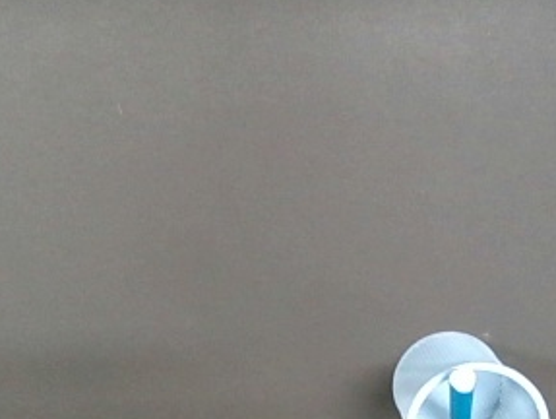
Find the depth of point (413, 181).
0.536 m

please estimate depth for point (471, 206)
0.537 m

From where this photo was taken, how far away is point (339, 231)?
0.540 m

